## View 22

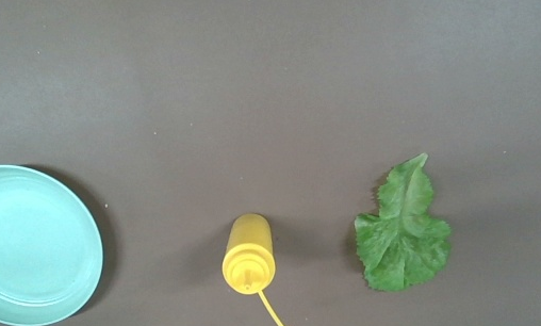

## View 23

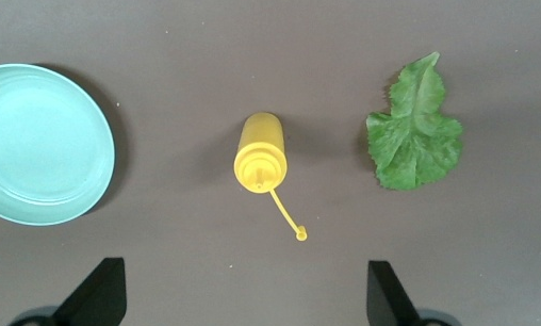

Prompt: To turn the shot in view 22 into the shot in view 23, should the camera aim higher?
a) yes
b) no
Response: b

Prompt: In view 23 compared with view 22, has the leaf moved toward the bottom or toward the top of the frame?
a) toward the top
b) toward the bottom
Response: a

